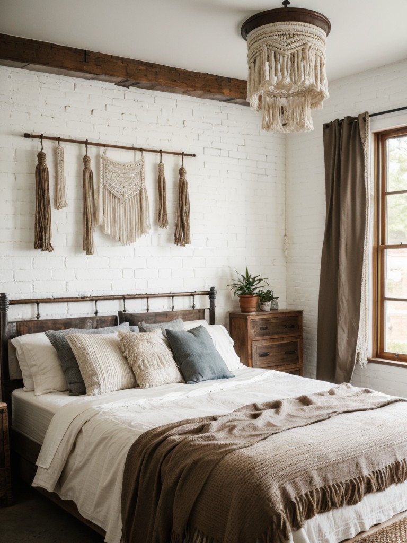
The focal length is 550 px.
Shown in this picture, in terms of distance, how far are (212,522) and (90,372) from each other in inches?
61.3

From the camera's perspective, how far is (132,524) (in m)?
2.38

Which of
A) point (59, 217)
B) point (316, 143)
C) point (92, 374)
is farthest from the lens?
point (316, 143)

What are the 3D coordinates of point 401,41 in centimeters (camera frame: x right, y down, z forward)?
(144, -167, 397)

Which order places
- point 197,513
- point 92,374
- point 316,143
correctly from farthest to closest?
1. point 316,143
2. point 92,374
3. point 197,513

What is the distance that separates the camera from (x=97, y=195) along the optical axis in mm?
4270

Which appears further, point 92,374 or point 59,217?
point 59,217

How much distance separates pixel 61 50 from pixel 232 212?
2005 millimetres

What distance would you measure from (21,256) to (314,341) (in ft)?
8.93

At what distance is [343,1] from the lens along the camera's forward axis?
3.34 meters

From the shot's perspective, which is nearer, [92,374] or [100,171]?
[92,374]

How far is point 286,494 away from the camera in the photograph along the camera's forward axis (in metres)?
2.09

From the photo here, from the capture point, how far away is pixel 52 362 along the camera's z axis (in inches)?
141

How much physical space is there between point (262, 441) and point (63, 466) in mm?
1192

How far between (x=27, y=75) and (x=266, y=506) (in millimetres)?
3374

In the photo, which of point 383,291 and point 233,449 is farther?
point 383,291

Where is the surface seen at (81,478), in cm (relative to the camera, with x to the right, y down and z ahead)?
(-62, 105, 279)

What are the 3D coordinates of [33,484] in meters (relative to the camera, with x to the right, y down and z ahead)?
(-0.95, 1.19, 3.05)

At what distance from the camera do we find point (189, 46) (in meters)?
4.01

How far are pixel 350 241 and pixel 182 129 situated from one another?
173 cm

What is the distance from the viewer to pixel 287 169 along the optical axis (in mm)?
5402

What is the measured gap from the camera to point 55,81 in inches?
161

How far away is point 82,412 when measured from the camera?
2.99 m
